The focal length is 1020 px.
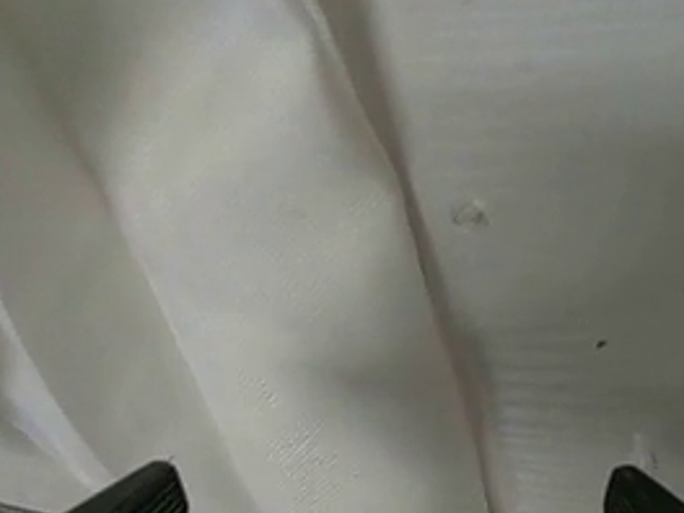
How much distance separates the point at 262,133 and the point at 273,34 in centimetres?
1.7

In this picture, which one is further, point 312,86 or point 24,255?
point 24,255

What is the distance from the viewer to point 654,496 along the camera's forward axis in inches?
4.94

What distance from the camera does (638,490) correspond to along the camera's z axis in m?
0.128

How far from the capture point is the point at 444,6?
12.9cm

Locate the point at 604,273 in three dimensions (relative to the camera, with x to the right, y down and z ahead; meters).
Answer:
(0.037, 0.002, 0.140)

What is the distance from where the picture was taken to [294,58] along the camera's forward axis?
144mm

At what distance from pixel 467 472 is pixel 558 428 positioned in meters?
0.024

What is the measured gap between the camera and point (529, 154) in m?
0.135

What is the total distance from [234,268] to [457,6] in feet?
0.221

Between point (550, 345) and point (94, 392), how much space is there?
0.091 meters

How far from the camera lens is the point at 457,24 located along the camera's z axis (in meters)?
0.129

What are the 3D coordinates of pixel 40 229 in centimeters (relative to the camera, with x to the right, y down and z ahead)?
(-5.0, -0.4, 17.6)

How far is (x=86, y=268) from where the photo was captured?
185 millimetres

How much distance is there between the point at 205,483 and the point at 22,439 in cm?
8.4

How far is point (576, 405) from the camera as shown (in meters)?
0.160

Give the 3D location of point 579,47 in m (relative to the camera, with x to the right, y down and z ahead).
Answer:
(0.028, -0.025, 0.122)

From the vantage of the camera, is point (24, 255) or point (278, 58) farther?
point (24, 255)

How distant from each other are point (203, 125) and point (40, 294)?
0.048m

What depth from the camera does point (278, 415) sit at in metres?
0.189
